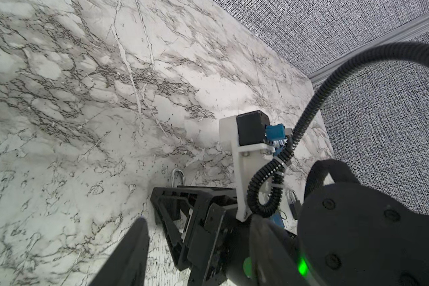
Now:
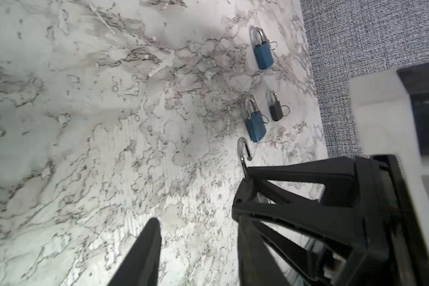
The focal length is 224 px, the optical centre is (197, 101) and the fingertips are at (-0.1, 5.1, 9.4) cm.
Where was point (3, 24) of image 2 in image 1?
[113, 130]
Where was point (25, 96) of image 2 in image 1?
[116, 170]
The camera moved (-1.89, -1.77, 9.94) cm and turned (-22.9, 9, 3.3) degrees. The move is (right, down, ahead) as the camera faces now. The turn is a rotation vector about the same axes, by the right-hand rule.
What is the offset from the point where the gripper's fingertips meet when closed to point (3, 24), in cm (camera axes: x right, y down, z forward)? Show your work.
Same point in image 1: (113, 130)
Lens distortion: small
Corrected for the turn = (113, 130) rotated by (22.9, -9, -3.3) degrees = (66, 44)
Disparity in x = 66 − 3 = 63 px
Pixels from centre = 66 − 197 = -131 px
Depth = (focal length × move right − pixels from centre × move ahead) ÷ disparity = (224 × (-1.89) − (-131) × 9.94) ÷ 63 = (-423.36 − (-1302.14)) ÷ 63 = 878.78 ÷ 63 = 13.9 cm
Right of the camera ≈ -12.2 cm
Down from the camera ≈ -4.5 cm
From the fingertips = (right, down, depth) − fingertips = (-12.2, -4.5, 13.9) − (-0.1, 5.1, 9.4) = (-12.1, -9.6, 4.5) cm
Would the fingertips close on that exact spot? no
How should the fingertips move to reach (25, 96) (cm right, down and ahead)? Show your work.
Same point in image 1: (116, 170)
Lens distortion: small
Corrected for the turn = (116, 170) rotated by (22.9, -9, -3.3) degrees = (80, 85)
Disparity in x = 80 − 25 = 55 px
Pixels from centre = 80 − 197 = -117 px
Depth = (focal length × move right − pixels from centre × move ahead) ÷ disparity = (224 × (-1.89) − (-117) × 9.94) ÷ 55 = (-423.36 − (-1162.98)) ÷ 55 = 739.62 ÷ 55 = 13.4 cm
Right of the camera = (x − centre x) × depth ÷ focal length = (25 − 197) × 13.4 ÷ 224 = -10.3 cm
Down from the camera = (y − centre y) × depth ÷ focal length = (96 − 101) × 13.4 ÷ 224 = -0.3 cm
From the fingertips = (right, down, depth) − fingertips = (-10.3, -0.3, 13.4) − (-0.1, 5.1, 9.4) = (-10.2, -5.4, 4.0) cm
Would the fingertips close on that exact spot? no
